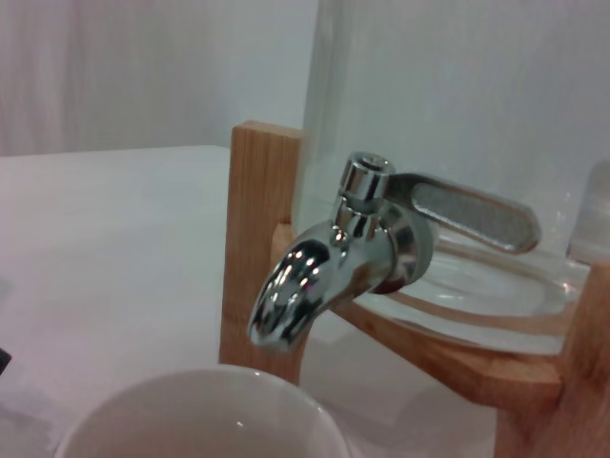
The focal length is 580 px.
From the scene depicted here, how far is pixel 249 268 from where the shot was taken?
0.286 m

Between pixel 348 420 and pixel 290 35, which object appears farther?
pixel 290 35

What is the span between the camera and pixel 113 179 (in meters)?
0.599

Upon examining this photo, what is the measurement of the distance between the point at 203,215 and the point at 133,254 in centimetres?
10.1

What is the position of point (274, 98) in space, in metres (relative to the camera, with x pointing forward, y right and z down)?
(0.596, -0.038, -0.138)

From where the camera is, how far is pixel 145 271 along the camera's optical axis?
0.444 metres

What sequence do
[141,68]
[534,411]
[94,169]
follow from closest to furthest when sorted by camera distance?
[534,411] → [94,169] → [141,68]

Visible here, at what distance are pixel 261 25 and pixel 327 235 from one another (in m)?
0.443

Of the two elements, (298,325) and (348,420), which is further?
(348,420)

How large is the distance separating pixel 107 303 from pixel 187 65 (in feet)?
1.213

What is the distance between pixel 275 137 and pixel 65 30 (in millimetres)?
757

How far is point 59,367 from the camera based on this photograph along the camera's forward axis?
0.335 meters

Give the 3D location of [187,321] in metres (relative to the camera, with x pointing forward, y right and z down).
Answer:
(0.394, -0.085, 0.060)

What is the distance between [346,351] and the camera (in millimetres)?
389

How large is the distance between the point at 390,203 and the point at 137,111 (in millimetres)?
663

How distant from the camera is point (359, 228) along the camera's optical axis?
0.186 meters

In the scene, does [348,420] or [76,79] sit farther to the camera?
[76,79]

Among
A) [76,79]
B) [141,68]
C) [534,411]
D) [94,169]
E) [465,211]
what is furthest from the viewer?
[76,79]

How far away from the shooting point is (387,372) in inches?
14.76

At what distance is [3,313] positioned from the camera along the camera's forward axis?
37.2 cm

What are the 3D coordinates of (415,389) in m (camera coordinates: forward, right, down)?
(0.363, 0.065, 0.099)

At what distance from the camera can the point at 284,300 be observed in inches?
7.07

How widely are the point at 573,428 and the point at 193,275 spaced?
315 millimetres
